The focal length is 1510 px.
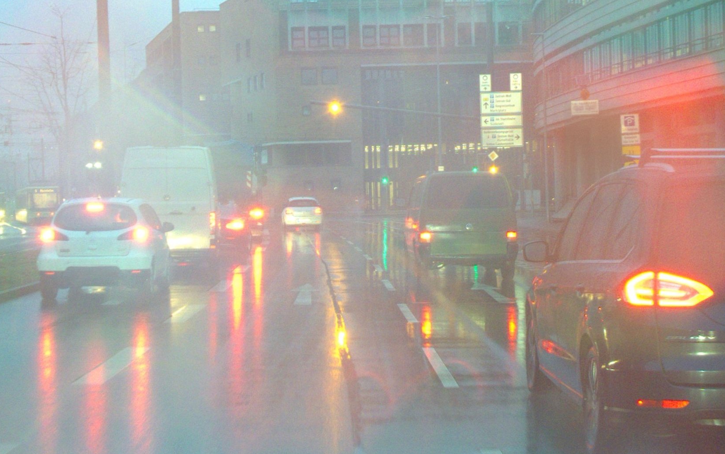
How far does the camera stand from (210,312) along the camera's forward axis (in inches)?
1145

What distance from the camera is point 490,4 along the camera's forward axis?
7866cm

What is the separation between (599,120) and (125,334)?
3504cm

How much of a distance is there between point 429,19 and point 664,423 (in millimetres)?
72520

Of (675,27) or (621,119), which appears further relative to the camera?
(621,119)

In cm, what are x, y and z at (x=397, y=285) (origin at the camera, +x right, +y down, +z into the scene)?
(184, 304, 7958)

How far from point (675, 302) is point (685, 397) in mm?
476

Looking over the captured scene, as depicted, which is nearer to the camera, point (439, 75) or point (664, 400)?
point (664, 400)

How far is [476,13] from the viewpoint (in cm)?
7876

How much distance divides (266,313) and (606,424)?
4552cm

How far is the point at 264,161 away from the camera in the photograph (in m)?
52.5

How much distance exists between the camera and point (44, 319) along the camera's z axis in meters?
21.8

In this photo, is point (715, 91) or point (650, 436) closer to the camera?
point (650, 436)

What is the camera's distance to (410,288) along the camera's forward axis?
262 feet

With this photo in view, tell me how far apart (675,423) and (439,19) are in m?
72.5

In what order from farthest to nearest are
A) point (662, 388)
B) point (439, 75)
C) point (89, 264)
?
1. point (439, 75)
2. point (89, 264)
3. point (662, 388)

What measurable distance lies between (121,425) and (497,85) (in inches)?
2328

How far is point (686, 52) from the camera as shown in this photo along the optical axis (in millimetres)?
37156

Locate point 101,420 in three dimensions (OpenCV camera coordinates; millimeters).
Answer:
(-3799, 2790, 21908)

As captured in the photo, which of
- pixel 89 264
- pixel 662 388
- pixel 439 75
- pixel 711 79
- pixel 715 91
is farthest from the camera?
pixel 439 75

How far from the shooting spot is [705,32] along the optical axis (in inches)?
1458

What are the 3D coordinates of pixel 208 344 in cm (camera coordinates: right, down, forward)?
(-298, 225, 2918)

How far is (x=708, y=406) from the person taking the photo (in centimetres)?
741
